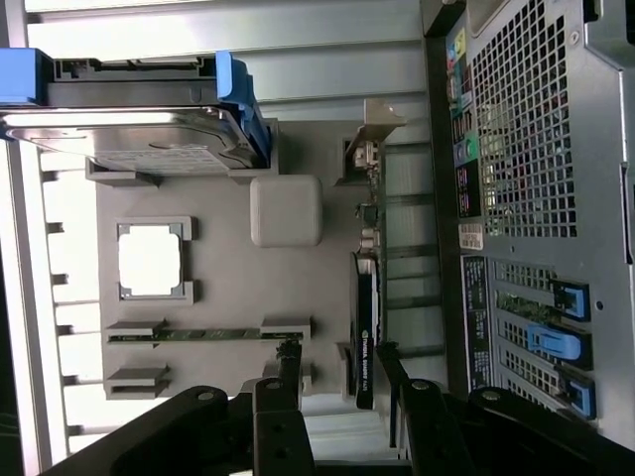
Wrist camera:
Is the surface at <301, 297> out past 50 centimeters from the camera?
no
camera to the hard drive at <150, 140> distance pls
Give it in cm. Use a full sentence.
Along the camera's viewing axis, the hard drive at <150, 140> is 17.6 centimeters out.
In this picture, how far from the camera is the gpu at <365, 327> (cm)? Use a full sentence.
The gpu at <365, 327> appears at a camera distance of 22.4 centimeters.
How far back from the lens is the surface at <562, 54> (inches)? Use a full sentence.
The estimated depth of the surface at <562, 54> from the camera is 6.3 inches.
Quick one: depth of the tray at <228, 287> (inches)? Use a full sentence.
The tray at <228, 287> sits 11.7 inches from the camera.
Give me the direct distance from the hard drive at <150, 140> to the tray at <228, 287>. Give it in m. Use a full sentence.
The 3D distance between the hard drive at <150, 140> and the tray at <228, 287> comes to 0.145 meters.
